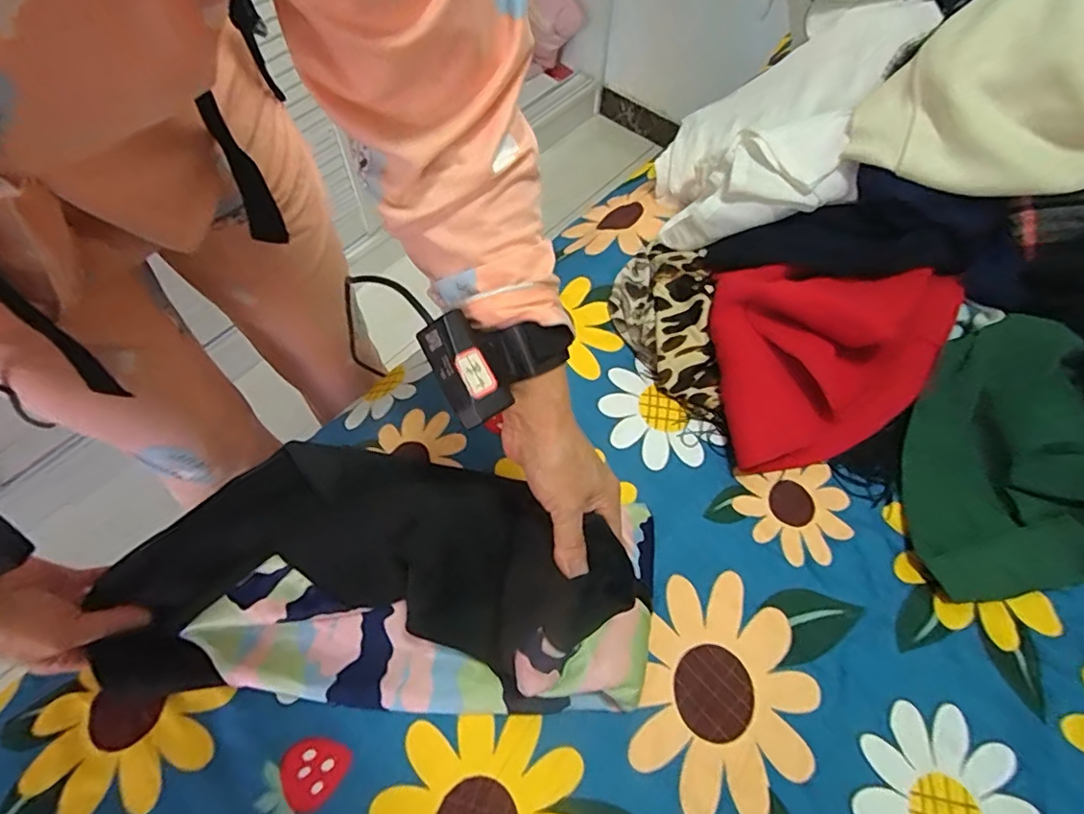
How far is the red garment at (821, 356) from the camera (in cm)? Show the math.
Edge pixels: (709, 323), (956, 323)
Physical size ≈ 22.8 cm
Apparent size = 956 - 709 = 247 px
Focal length ≈ 570 px
Distance = focal length × physical size / apparent size = 570 × 22.8 / 247 = 52.6 cm
